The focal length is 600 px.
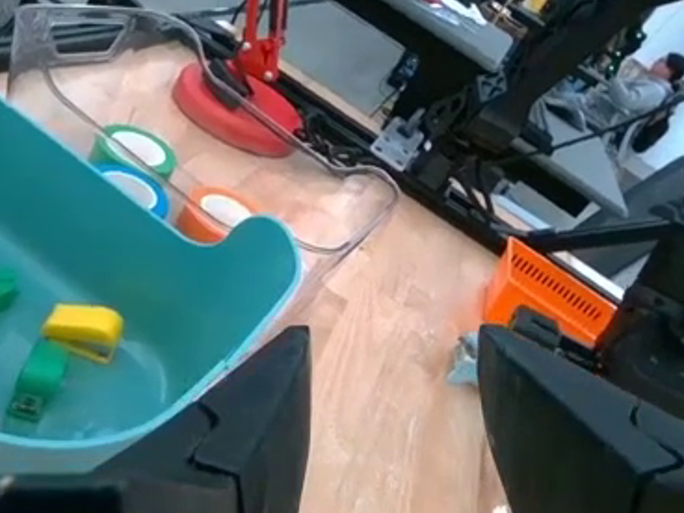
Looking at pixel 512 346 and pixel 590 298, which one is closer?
pixel 512 346

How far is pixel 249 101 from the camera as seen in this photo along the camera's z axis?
0.64 metres

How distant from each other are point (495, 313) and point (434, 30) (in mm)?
583

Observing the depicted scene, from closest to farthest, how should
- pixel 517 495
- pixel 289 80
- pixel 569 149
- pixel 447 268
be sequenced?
pixel 517 495, pixel 447 268, pixel 289 80, pixel 569 149

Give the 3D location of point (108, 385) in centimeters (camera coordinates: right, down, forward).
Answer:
(-12.4, 6.9, 32.0)

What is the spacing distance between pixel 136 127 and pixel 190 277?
0.870 feet

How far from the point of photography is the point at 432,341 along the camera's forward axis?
0.53m

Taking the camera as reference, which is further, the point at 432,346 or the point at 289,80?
the point at 289,80

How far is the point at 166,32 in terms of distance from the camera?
699mm

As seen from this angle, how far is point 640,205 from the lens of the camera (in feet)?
4.79

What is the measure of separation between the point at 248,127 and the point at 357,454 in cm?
35.6

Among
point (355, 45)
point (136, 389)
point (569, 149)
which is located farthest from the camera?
point (355, 45)

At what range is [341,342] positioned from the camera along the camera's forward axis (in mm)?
460

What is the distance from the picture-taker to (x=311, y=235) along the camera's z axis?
556 millimetres

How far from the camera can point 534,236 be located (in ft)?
2.42

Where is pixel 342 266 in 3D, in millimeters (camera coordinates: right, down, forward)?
(1, 9, 544)

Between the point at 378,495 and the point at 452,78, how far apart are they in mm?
794

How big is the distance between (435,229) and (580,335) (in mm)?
205

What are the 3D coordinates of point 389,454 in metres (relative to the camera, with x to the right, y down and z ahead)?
(0.031, 0.129, 0.397)

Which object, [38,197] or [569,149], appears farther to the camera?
[569,149]

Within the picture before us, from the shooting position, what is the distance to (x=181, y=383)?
33.2cm

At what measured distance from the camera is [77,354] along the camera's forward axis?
32.1 cm

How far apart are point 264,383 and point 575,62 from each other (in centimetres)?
62.9
